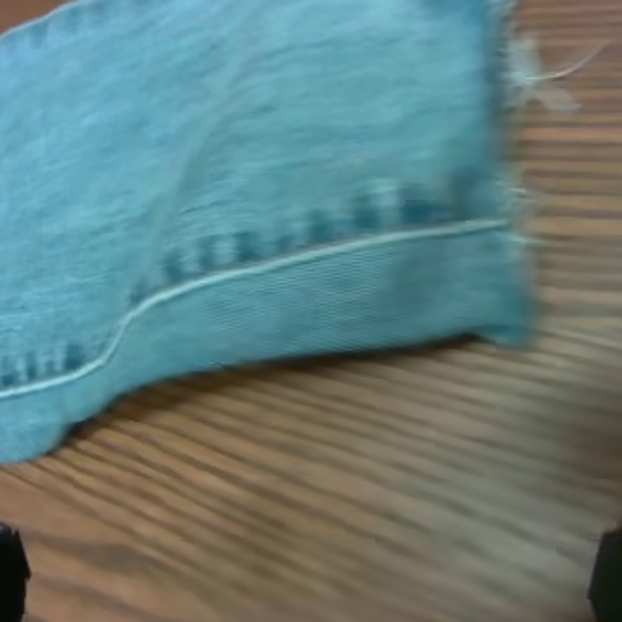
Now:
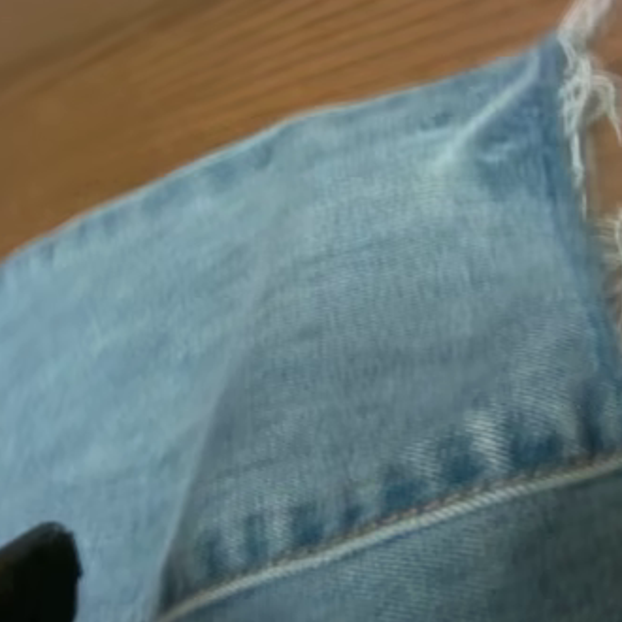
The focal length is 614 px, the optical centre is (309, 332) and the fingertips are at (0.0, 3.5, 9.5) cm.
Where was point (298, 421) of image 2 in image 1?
[249, 174]
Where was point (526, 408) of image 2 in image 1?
[420, 180]
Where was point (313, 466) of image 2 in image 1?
[259, 206]
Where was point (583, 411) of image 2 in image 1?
[457, 189]
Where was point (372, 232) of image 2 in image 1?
[328, 32]
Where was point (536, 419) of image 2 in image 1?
[426, 189]
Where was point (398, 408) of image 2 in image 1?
[328, 169]
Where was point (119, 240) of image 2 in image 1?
[108, 27]
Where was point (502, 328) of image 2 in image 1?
[413, 121]
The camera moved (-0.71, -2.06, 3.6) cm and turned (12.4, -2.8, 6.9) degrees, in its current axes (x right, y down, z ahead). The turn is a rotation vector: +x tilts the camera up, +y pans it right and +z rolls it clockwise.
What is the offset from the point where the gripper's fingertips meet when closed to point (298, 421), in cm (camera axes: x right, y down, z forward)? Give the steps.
Match in image 1: (249, 174)
Lens distortion: small
Corrected for the turn = (249, 174) rotated by (-12.4, 2.8, -6.9) degrees = (270, 317)
Shift in y = 317 − 421 = -104 px
Pixels from centre = 317 − 332 = -15 px
Depth = (focal length × move down − pixels from centre × move ahead) / shift = (614 × (-2.06) − (-15) × 3.6) / (-104) = (-1264.84 − (-54)) / (-104) = -1210.84 / (-104) = 11.6 cm
Right of the camera = (x − centre x) × depth / focal length = (298 − 309) × 11.6 / 614 = -0.2 cm
Down from the camera = (y − centre y) × depth / focal length = (421 − 332) × 11.6 / 614 = 1.7 cm
Offset = (right, down, depth) − fingertips = (-0.2, 1.7, 11.6) − (0.0, 3.5, 9.5) = (-0.2, -1.8, 2.1) cm
Would closing now pinch that exact spot? no
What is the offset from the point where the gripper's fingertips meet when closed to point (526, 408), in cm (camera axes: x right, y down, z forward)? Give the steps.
Match in image 1: (420, 180)
Lens distortion: small
Corrected for the turn = (420, 180) rotated by (-12.4, 2.8, -6.9) degrees = (436, 301)
Shift in y = 301 − 408 = -107 px
Pixels from centre = 301 − 332 = -31 px
Depth = (focal length × move down − pixels from centre × move ahead) / shift = (614 × (-2.06) − (-31) × 3.6) / (-107) = (-1264.84 − (-111.6)) / (-107) = -1153.24 / (-107) = 10.8 cm
Right of the camera = (x − centre x) × depth / focal length = (526 − 309) × 10.8 / 614 = 3.8 cm
Down from the camera = (y − centre y) × depth / focal length = (408 − 332) × 10.8 / 614 = 1.3 cm
Offset = (right, down, depth) − fingertips = (3.8, 1.3, 10.8) − (0.0, 3.5, 9.5) = (3.8, -2.2, 1.3) cm
Would closing now pinch that exact spot? no
